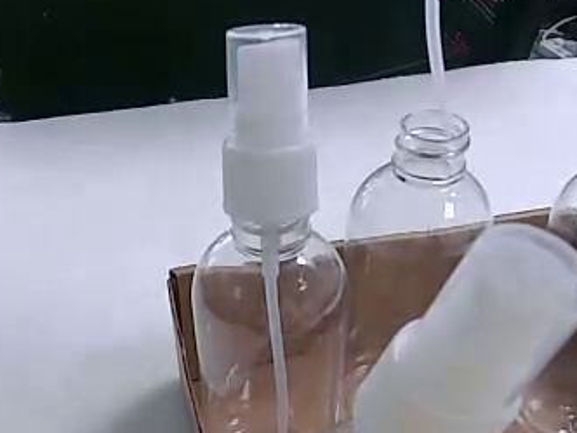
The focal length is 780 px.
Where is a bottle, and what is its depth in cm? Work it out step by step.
Position in the image: (271, 280)
Endpoints: (195, 273), (344, 273)
Apparent size = 344 - 195 = 149 px
True size: about 4.1 cm
Depth = focal length * true size / apparent size = 780 * 4.1 / 149 = 21.5 cm
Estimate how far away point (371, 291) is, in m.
0.253
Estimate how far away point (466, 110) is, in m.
0.464
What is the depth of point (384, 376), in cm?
13.8
